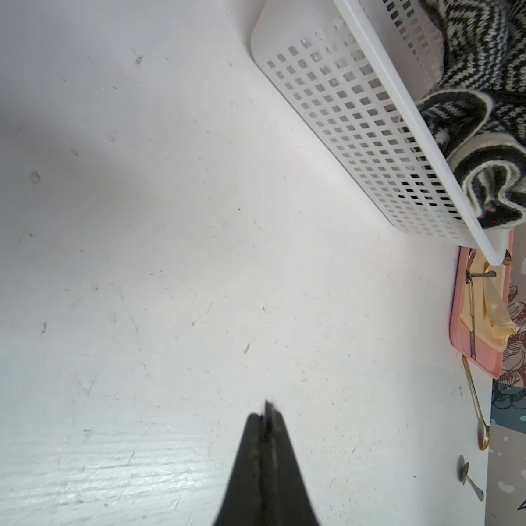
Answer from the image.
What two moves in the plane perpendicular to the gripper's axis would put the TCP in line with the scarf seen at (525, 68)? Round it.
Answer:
Shift 22 cm to the right and 11 cm up.
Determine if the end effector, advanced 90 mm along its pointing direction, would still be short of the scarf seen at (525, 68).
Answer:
yes
